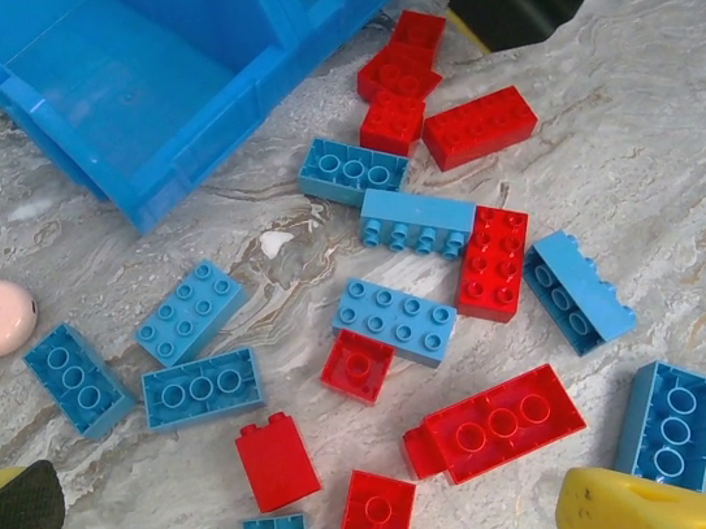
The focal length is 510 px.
Prompt: Please indicate whether the blue lego brick at x=583, y=304 is to the left or right of the robot's gripper in the image.
[A] left
[B] right
Response: [B]

Prompt: Can you tell me whether moving the gripper 20 cm forward would leave its fingertips short of the blue lego brick at x=583, y=304?
[A] No
[B] Yes
Response: [A]

